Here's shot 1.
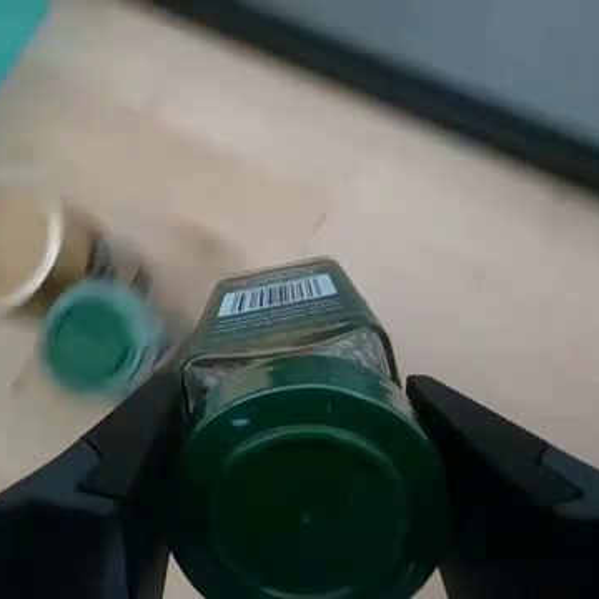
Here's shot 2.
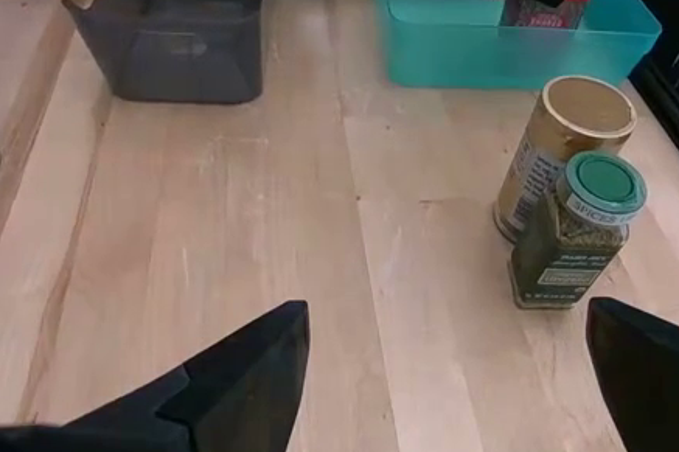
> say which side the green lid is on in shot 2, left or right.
right
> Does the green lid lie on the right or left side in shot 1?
left
